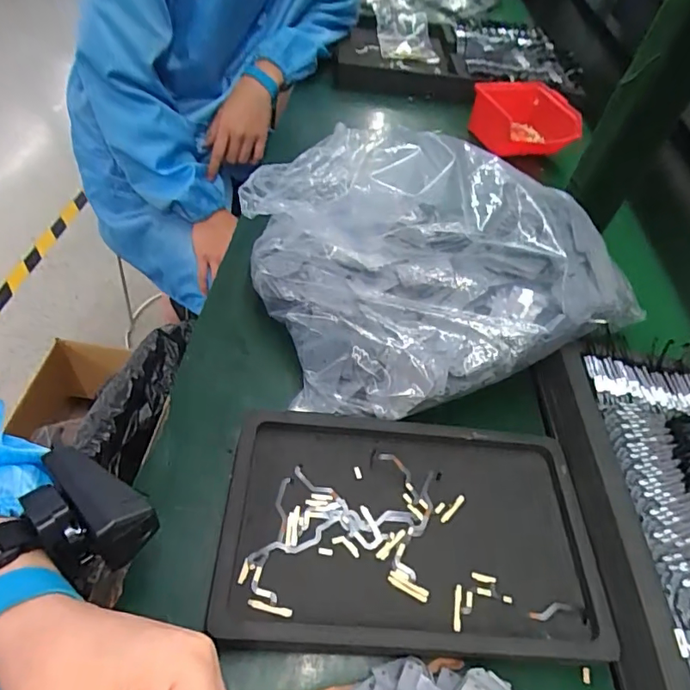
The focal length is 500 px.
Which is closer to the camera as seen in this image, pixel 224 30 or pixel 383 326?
pixel 383 326

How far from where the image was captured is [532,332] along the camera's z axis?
39.2 centimetres

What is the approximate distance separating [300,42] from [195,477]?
1.094m

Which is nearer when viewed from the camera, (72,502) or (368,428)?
(72,502)

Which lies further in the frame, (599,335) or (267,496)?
(599,335)

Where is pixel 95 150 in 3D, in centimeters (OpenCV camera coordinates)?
(-43.7, -34.2, 88.5)

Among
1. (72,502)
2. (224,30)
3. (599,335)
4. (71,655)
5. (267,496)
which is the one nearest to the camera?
(71,655)

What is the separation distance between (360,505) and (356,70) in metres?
1.104

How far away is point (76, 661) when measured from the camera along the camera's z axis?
0.188 m

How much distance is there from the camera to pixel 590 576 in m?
0.334

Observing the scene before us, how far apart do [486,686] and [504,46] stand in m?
1.341

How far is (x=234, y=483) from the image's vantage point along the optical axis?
360 mm

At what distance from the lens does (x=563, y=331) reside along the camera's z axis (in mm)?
399

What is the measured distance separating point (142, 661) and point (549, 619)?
0.247m

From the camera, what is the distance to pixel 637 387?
1.340ft

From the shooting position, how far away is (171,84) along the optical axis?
95.0 cm

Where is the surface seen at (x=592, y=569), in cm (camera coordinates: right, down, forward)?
(16.5, 14.9, 33.6)

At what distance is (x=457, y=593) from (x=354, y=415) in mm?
144

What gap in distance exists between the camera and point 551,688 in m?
0.305

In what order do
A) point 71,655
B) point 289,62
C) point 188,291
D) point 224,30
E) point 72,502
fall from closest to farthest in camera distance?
point 71,655 < point 72,502 < point 224,30 < point 188,291 < point 289,62

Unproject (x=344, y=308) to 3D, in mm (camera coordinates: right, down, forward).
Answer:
(0, -30, 420)

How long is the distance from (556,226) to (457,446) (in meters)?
0.204

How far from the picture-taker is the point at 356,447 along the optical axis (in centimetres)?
38.5
